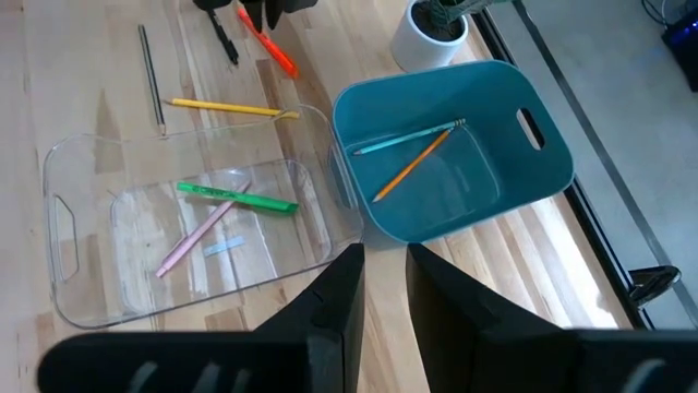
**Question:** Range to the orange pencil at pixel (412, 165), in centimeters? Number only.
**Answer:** 50.4

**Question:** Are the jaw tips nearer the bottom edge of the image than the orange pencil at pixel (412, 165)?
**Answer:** yes

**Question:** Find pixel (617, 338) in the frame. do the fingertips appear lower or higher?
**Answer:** higher

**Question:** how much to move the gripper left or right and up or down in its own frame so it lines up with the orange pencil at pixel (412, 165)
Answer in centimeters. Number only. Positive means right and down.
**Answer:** [6.9, 7.8]

